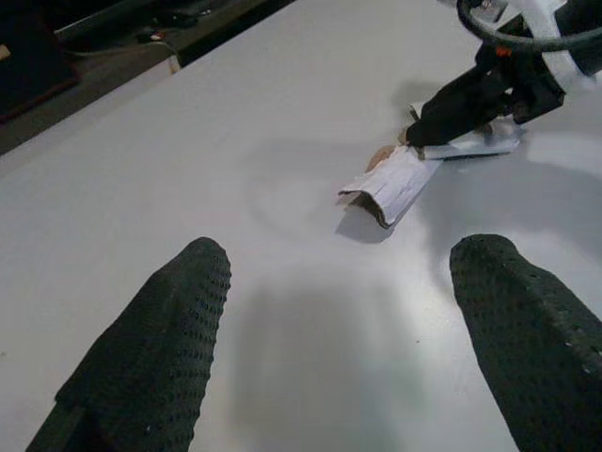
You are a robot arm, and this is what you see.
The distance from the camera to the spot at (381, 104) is 38.3 centimeters.
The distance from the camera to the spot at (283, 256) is 27.3 centimeters.
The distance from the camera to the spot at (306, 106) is 40.8 centimeters.
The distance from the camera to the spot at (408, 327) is 22.1 centimeters.
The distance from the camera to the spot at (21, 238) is 34.8 centimeters.
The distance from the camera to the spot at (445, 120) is 28.2 centimeters.
